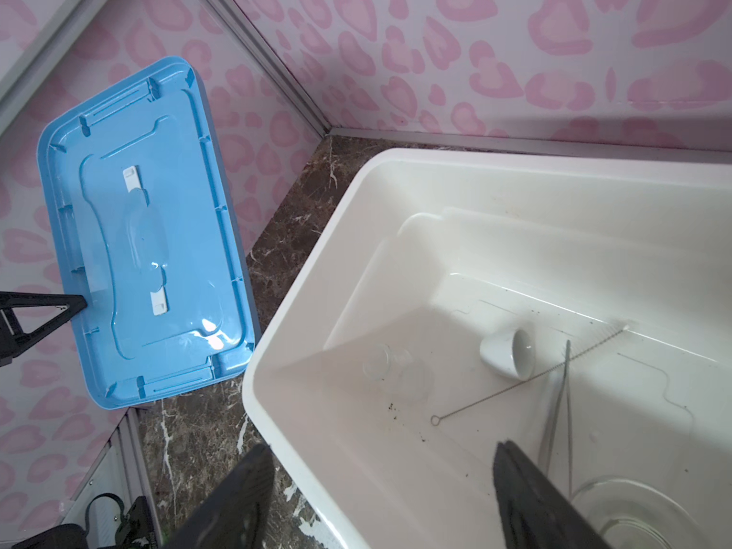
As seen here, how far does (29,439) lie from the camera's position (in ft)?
2.06

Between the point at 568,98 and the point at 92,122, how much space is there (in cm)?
55.8

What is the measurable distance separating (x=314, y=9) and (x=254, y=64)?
23.6 centimetres

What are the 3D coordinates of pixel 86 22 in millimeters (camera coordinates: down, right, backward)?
(-346, -409, -492)

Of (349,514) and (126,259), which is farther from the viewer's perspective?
(126,259)

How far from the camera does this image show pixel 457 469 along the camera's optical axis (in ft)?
0.99

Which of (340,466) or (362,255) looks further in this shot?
(362,255)

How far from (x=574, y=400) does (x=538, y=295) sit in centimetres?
9.6

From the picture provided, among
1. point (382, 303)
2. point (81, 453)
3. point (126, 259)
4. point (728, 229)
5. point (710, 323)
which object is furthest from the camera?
point (81, 453)

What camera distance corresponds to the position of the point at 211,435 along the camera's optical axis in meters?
0.53

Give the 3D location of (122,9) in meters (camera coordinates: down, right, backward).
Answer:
(-0.394, -0.385, -0.530)

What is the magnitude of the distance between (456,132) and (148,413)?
77.4cm

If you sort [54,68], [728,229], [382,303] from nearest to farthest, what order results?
[728,229]
[382,303]
[54,68]

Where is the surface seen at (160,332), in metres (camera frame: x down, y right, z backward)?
(0.062, -0.233, -0.377)

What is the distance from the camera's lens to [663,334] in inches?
9.73

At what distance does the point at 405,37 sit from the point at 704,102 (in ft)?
1.08

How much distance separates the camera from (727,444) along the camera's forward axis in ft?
0.69

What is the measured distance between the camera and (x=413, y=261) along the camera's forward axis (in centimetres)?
35.0

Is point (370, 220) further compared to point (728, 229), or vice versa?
point (370, 220)

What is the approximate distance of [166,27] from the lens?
1.868 ft

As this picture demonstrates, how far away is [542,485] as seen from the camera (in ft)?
0.23

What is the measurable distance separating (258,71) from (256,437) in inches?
25.52

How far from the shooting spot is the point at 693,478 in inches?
8.40
